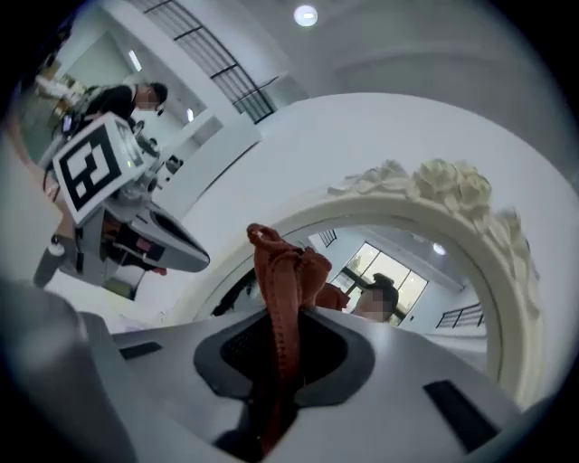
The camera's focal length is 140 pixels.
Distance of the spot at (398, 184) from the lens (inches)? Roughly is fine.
5 inches
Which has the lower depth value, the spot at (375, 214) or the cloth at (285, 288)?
the cloth at (285, 288)
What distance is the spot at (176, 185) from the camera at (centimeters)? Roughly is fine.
77 centimeters
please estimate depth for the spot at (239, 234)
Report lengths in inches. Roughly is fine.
10 inches
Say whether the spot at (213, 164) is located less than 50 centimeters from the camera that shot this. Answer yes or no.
no
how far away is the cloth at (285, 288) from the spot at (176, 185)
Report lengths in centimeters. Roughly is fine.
111 centimeters
